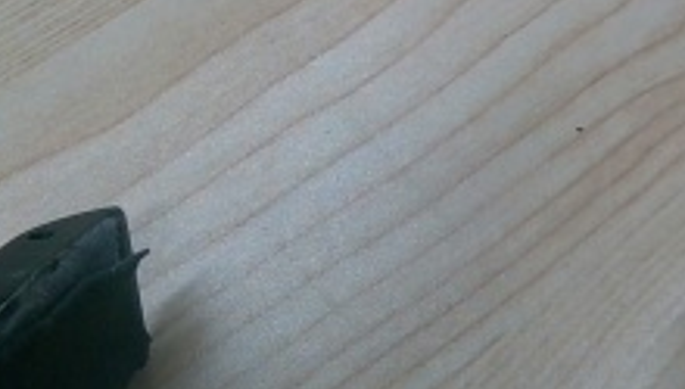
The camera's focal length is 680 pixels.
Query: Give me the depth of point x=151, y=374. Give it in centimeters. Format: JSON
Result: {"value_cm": 9.8}
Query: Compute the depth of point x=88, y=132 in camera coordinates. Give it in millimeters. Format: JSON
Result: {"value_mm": 117}
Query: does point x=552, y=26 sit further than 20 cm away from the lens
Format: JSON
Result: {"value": false}
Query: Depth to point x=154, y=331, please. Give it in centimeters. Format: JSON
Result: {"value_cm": 10.1}
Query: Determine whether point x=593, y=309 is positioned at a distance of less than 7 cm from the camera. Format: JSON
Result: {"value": false}
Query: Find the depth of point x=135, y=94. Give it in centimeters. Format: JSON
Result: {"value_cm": 12.0}
